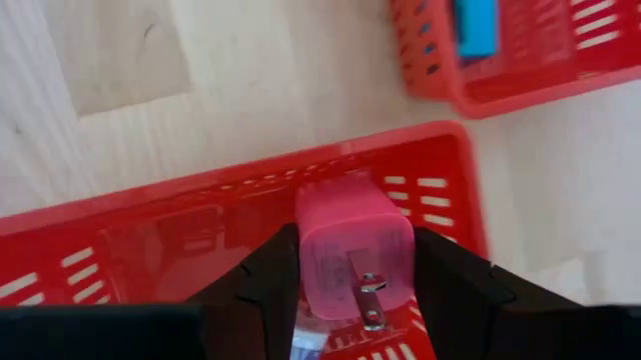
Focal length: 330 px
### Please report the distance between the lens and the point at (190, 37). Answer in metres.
0.137

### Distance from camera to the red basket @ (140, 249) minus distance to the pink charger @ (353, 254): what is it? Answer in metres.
0.048

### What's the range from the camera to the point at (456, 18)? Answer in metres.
0.117

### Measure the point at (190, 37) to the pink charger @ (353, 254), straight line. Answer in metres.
0.114

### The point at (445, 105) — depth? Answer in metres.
0.155

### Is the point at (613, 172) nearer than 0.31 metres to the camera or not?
Yep

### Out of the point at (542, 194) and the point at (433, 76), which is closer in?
point at (433, 76)

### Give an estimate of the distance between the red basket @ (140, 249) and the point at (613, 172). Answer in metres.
0.239

